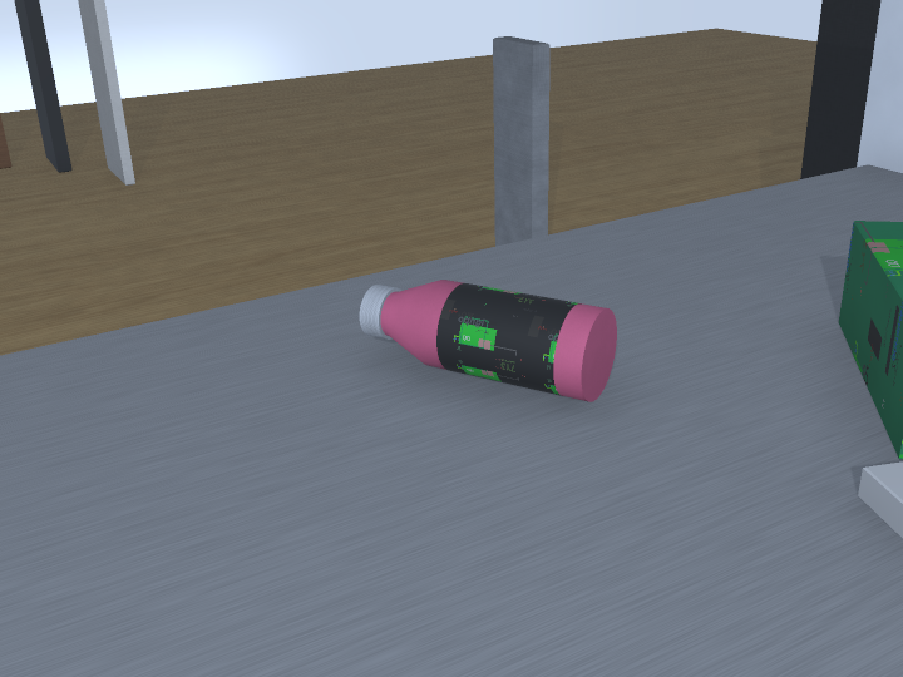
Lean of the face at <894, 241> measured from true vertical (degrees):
90°
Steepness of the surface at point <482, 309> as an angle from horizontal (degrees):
34°
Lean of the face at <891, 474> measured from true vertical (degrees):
90°
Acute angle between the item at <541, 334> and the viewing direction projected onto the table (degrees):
60°
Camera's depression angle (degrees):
25°
